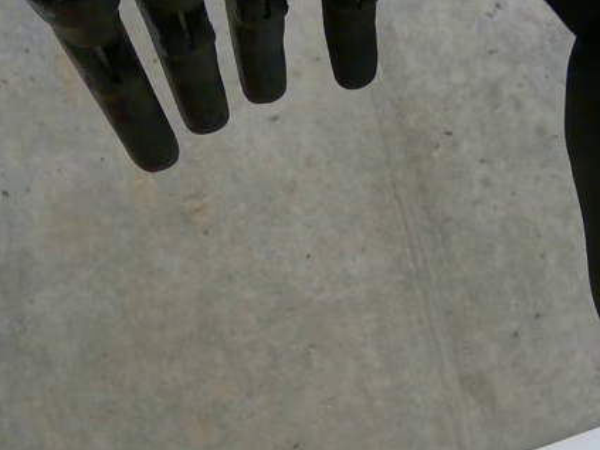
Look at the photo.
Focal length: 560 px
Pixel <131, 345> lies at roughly 65.2 centimeters from the camera.
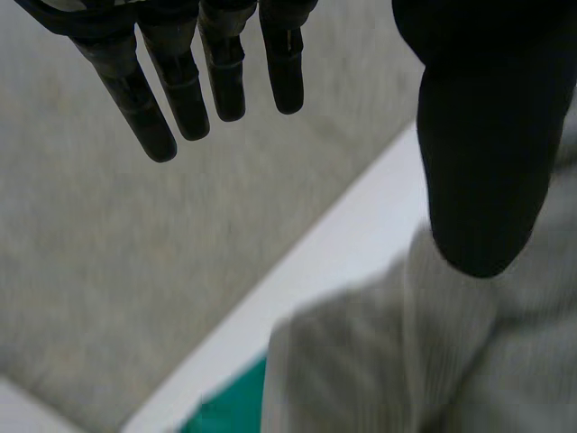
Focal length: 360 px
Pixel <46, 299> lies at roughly 49.1 centimeters from the camera.
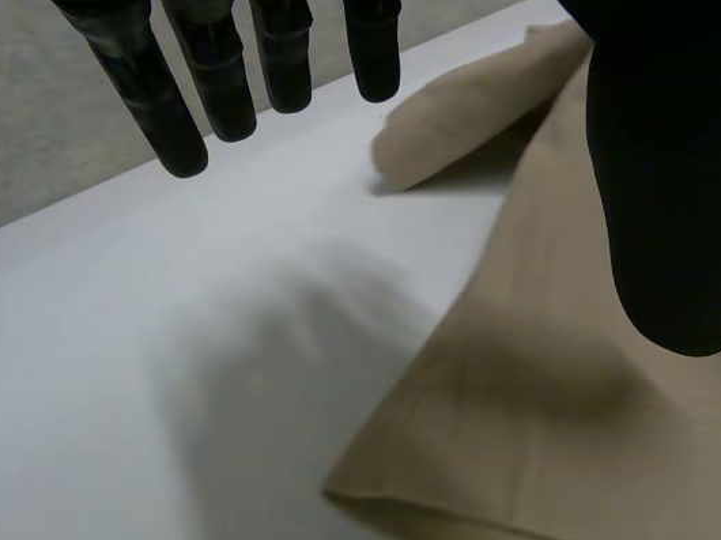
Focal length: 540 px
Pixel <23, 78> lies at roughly 50.4 centimeters from the camera.
